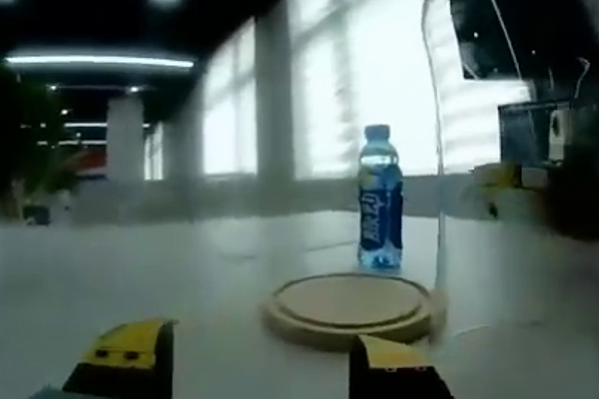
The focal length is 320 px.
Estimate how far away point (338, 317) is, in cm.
23.7
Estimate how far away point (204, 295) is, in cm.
34.6
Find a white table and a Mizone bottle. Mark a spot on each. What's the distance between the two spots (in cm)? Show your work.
White table: pixel (231, 280), depth ≈ 40.9 cm
Mizone bottle: pixel (381, 200), depth ≈ 42.3 cm
Gap in the image plane ≈ 23.5 cm
Depth gap = 42.3 - 40.9 = 1.4 cm
Straight-line distance = √(gap in the image plane² + depth gap²) = √(23.5² + 1.4²) = 23.5 cm
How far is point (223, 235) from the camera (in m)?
0.820
